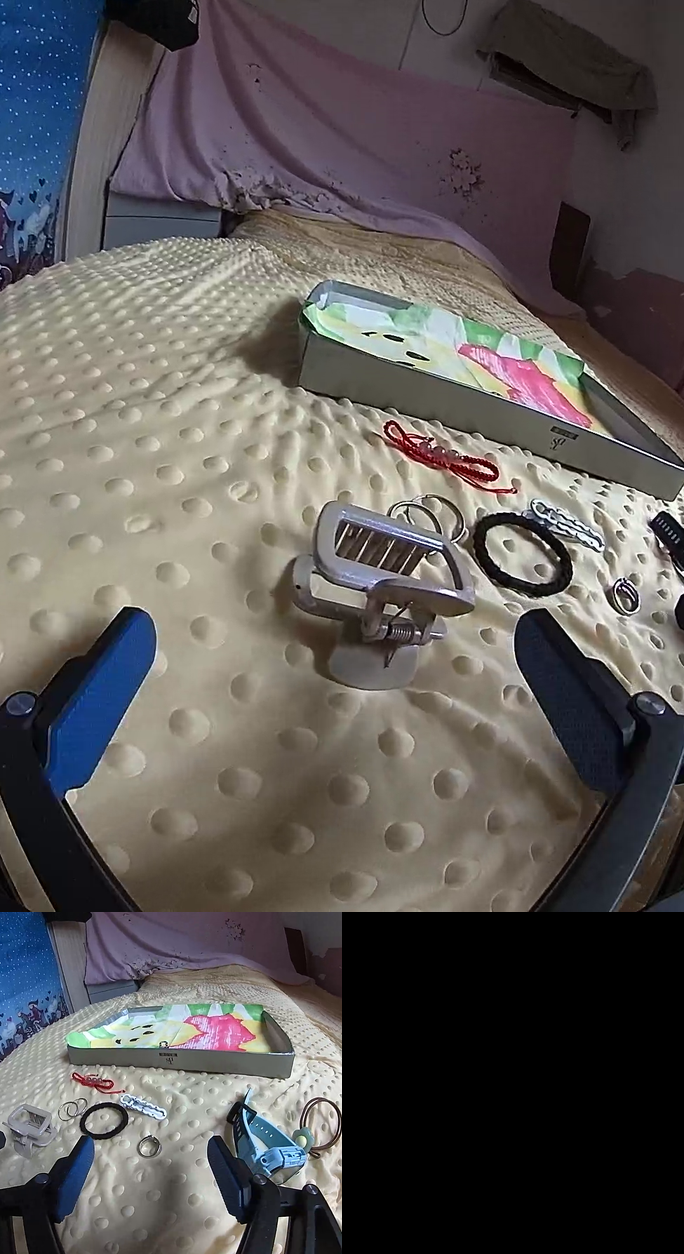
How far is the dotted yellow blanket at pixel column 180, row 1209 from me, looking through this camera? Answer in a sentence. That's 11.5 cm.
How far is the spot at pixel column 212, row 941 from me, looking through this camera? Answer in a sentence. That's 129.3 cm.
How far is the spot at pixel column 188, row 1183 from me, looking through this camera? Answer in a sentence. That's 13.0 cm.
